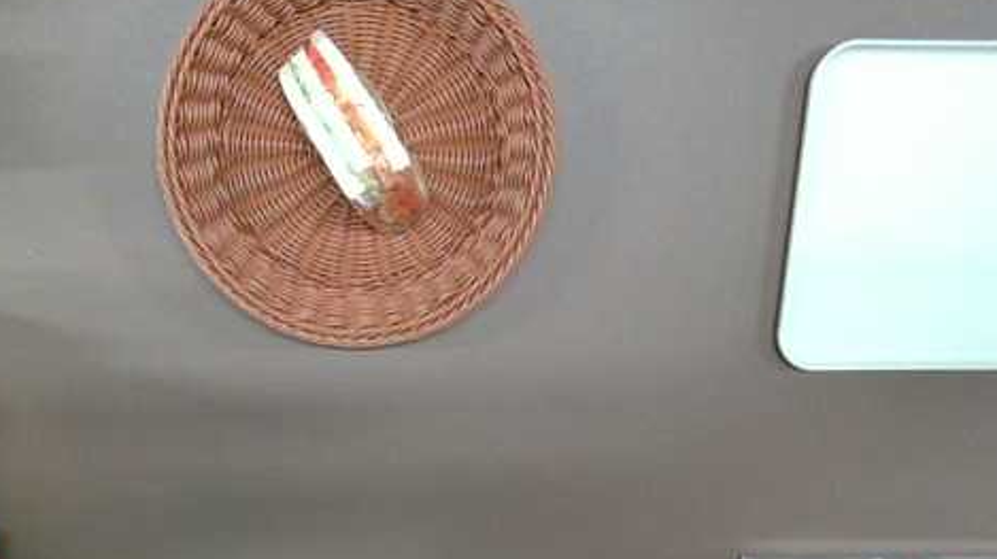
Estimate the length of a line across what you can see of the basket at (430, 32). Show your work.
True size: about 29.0 cm
Edge pixels: (158, 139), (553, 139)
Apparent size = 553 - 158 = 395 px
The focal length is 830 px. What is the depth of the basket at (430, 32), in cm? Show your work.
Distance from the camera = focal length * true size / apparent size = 830 * 29.0 / 395 = 60.9 cm
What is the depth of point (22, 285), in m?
0.680
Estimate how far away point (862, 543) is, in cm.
76.3
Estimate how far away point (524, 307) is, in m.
0.696
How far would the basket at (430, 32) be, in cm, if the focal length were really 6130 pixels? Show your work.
Distance from the camera = focal length * true size / apparent size = 6130 * 29.0 / 395 = 450.1 cm
